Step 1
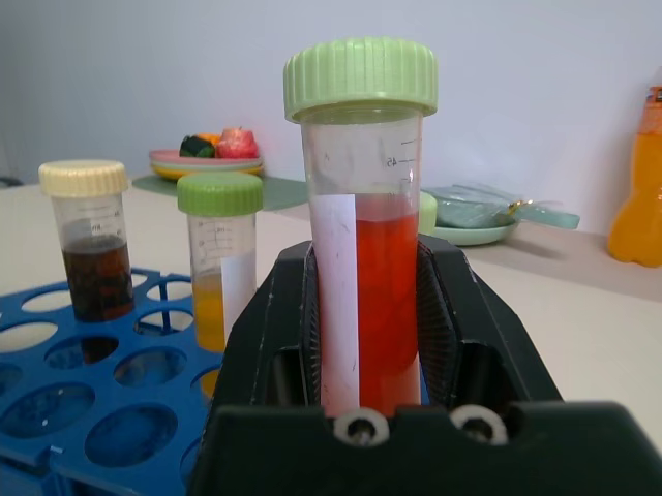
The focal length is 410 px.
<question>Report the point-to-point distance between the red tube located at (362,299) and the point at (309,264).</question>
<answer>13 mm</answer>
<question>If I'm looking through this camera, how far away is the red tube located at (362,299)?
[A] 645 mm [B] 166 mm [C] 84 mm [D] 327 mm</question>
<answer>[C] 84 mm</answer>
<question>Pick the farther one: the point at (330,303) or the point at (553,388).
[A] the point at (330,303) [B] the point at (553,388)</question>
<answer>[A] the point at (330,303)</answer>
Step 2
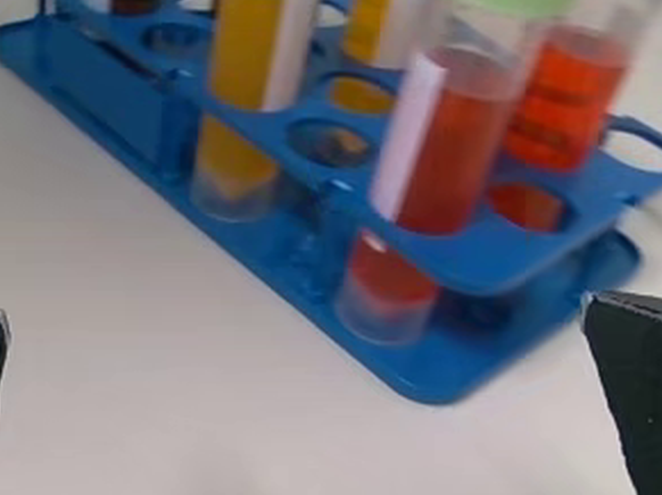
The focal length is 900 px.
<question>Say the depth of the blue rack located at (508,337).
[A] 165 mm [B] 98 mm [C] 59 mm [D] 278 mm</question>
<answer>[D] 278 mm</answer>
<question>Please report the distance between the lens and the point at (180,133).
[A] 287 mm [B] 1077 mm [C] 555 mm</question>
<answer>[A] 287 mm</answer>
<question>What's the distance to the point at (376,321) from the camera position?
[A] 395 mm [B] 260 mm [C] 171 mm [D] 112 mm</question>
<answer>[B] 260 mm</answer>
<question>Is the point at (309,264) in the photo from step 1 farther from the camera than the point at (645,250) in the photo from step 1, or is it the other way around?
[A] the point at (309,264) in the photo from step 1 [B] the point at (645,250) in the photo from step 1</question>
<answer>[B] the point at (645,250) in the photo from step 1</answer>
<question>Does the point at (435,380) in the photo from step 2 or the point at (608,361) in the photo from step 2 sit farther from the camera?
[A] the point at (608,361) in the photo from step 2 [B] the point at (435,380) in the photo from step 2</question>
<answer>[B] the point at (435,380) in the photo from step 2</answer>
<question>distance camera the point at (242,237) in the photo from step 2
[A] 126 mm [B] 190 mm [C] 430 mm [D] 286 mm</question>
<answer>[D] 286 mm</answer>
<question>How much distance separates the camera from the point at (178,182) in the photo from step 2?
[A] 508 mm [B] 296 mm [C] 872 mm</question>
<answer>[B] 296 mm</answer>
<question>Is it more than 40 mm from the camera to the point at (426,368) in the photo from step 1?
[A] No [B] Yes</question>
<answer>[B] Yes</answer>
